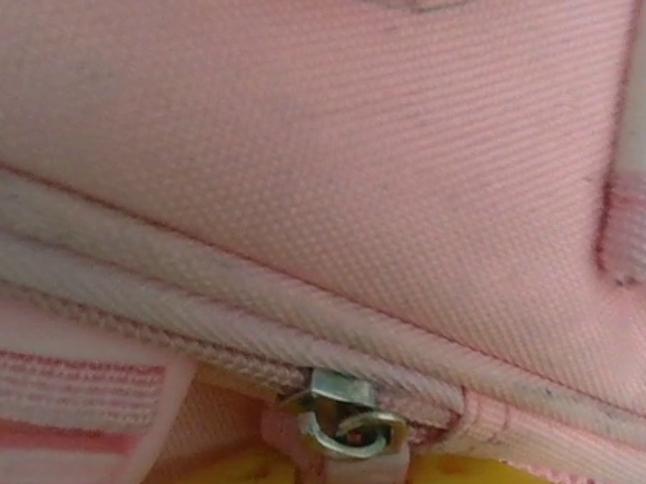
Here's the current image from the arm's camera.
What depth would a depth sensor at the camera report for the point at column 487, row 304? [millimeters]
Estimated at 70 mm.
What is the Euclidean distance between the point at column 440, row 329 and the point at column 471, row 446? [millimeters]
About 18 mm, straight-line.
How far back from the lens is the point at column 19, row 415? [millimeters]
Around 63 mm.
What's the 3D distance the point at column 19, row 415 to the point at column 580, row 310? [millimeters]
About 65 mm, straight-line.
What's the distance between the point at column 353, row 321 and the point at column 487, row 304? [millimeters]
Just about 16 mm.
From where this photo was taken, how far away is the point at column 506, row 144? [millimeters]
Estimated at 70 mm.
